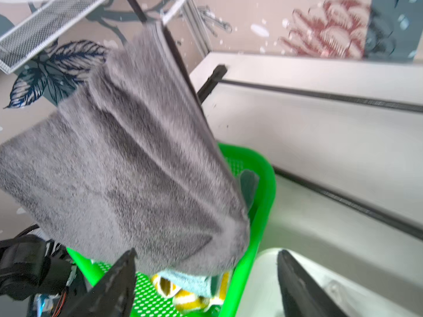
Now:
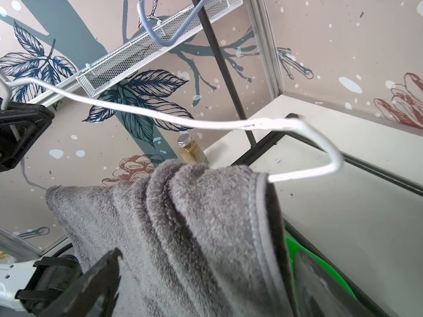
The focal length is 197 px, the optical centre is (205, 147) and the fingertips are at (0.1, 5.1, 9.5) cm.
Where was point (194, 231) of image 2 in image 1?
[130, 87]
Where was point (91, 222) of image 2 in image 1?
[42, 159]
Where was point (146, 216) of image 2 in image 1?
[94, 106]
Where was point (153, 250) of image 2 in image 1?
[106, 130]
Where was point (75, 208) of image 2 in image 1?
[21, 151]
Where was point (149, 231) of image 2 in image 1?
[99, 116]
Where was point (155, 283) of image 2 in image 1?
[113, 167]
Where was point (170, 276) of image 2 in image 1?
[124, 143]
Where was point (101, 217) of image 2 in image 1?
[52, 144]
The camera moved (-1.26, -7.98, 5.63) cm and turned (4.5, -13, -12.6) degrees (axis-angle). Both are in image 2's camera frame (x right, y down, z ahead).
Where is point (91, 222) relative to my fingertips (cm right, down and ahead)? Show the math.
Match in image 1: (42, 159)
Lens distortion: small
With the camera's turn undone = (42, 159) rotated by (-4.5, 13, 12.6) degrees = (105, 145)
Parallax in y = 145 - 222 = -77 px
Pixels from centre = 145 - 147 = -2 px
Depth = (focal length * move down - pixels from centre * move ahead) / parallax = (197 * (-7.98) - (-2) * 5.63) / (-77) = (-1572.06 - (-11.26)) / (-77) = -1560.8 / (-77) = 20.3 cm
Right of the camera ~ -11.9 cm
Down from the camera ~ 7.2 cm
Offset = (right, down, depth) - fingertips = (-11.9, 7.2, 20.3) - (0.1, 5.1, 9.5) = (-12.0, 2.1, 10.8) cm
If I closed now, would that point be between the fingertips? no
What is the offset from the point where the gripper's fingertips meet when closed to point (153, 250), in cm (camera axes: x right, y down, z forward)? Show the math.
Match in image 1: (106, 130)
Lens distortion: small
With the camera's turn undone = (106, 130) rotated by (-4.5, 13, 12.6) degrees = (161, 131)
Parallax in y = 131 - 250 = -119 px
Pixels from centre = 131 - 147 = -16 px
Depth = (focal length * move down - pixels from centre * move ahead) / parallax = (197 * (-7.98) - (-16) * 5.63) / (-119) = (-1572.06 - (-90.08)) / (-119) = -1481.98 / (-119) = 12.5 cm
Right of the camera ~ -3.3 cm
Down from the camera ~ 6.0 cm
Offset = (right, down, depth) - fingertips = (-3.3, 6.0, 12.5) - (0.1, 5.1, 9.5) = (-3.4, 0.9, 3.0) cm
If I closed now, would that point be between the fingertips? no
